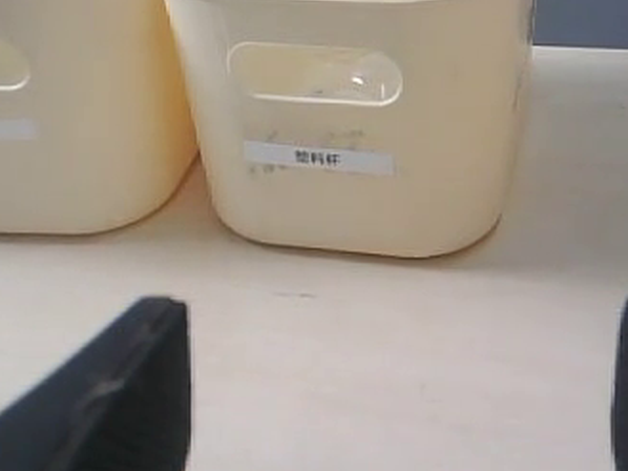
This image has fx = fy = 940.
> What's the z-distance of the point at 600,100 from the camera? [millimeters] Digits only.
593
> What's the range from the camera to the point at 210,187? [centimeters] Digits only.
49.7
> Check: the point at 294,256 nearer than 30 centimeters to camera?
No.
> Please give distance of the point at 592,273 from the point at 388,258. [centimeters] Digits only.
10.1
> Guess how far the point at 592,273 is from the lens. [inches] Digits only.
17.7
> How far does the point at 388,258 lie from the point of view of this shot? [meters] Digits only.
0.477
